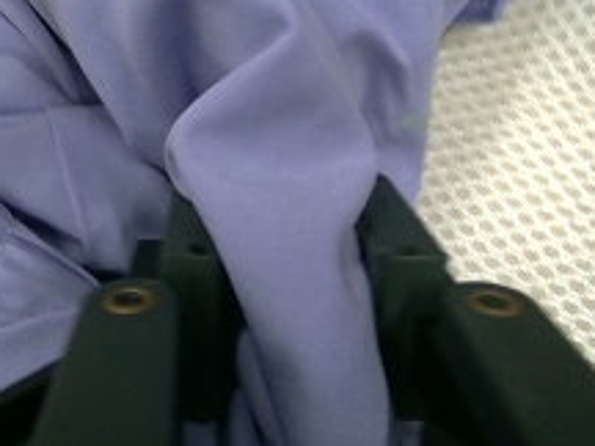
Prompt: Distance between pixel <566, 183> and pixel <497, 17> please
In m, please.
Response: 0.043 meters.

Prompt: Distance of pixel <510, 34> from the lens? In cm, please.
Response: 14.9 centimeters.

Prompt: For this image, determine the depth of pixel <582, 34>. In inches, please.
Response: 5.9 inches.

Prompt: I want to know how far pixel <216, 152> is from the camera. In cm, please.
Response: 8.7 centimeters.

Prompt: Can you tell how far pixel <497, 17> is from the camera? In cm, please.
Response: 14.8 centimeters.

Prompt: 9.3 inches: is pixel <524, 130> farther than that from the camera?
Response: No.

